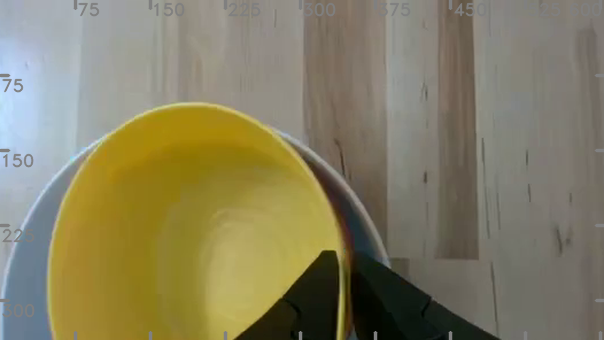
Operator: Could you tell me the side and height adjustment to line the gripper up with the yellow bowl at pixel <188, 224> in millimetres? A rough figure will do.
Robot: Left by 57 mm, up by 2 mm
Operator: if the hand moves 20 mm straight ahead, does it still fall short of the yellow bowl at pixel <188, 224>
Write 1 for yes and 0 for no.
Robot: 1
